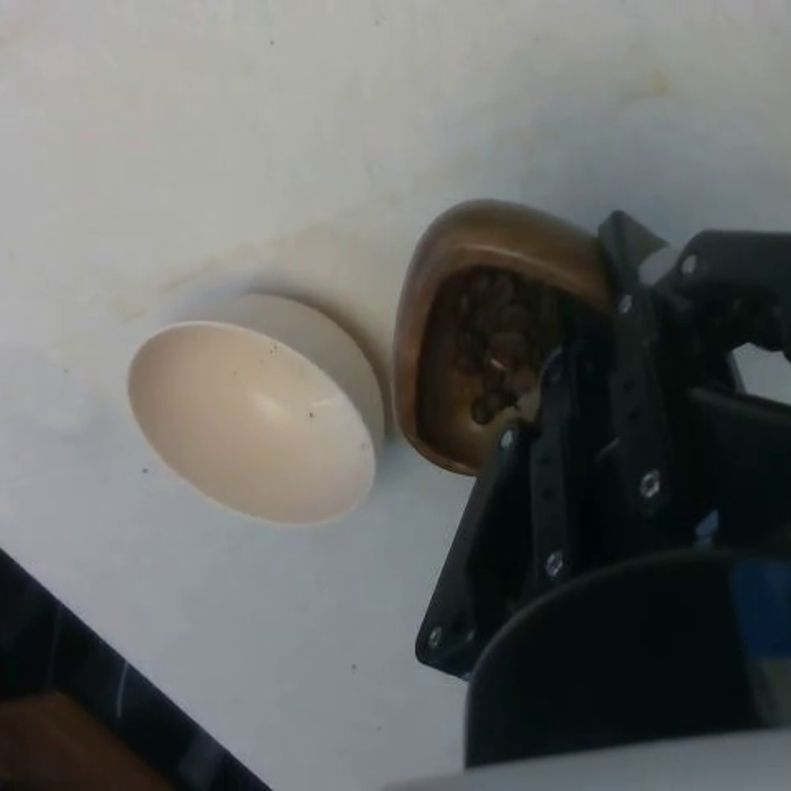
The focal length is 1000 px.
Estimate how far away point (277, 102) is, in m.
0.396
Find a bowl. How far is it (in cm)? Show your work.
Pixel: (257, 425)
Edge pixels: (131, 409), (383, 409)
Size in the image = 383 − 131 = 252 px
Actual size ≈ 11.5 cm
Depth = focal length × actual size ÷ size in the image = 1000 × 11.5 ÷ 252 = 45.6 cm
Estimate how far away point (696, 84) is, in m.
0.345
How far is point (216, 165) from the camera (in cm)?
42.3
